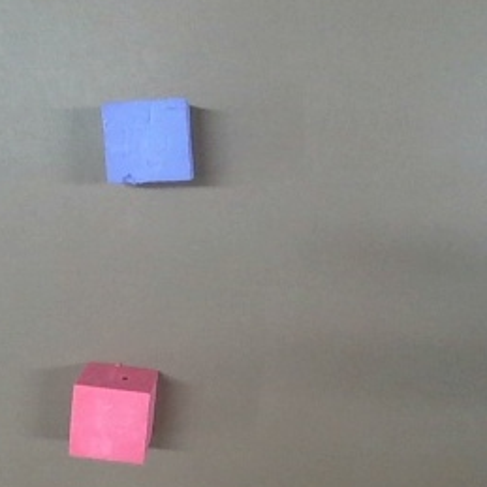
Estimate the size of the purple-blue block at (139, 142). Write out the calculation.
Actual size ≈ 6.2 cm
Edges: (106, 144), (190, 139)
Size in pixels = √((190 − 106)² + (144 − 139)²) = 84 px
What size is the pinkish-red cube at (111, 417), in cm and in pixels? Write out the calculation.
Actual size ≈ 7.7 cm
Edges: (107, 458), (117, 365)
Size in pixels = √((117 − 107)² + (458 − 365)²) = 94 px
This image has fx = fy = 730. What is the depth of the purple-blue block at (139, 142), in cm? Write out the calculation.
Depth = focal length × actual size / size in pixels = 730 × 6.2 / 84 = 53.9 cm
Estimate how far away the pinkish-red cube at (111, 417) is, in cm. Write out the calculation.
Depth = focal length × actual size / size in pixels = 730 × 7.7 / 94 = 59.8 cm
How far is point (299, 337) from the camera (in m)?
0.614
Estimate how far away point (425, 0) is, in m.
0.568
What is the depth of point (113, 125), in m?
0.528
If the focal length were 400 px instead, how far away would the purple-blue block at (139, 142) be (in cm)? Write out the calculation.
Depth = focal length × actual size / size in pixels = 400 × 6.2 / 84 = 29.5 cm
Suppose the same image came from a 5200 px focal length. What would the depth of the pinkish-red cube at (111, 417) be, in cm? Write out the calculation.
Depth = focal length × actual size / size in pixels = 5200 × 7.7 / 94 = 426.0 cm
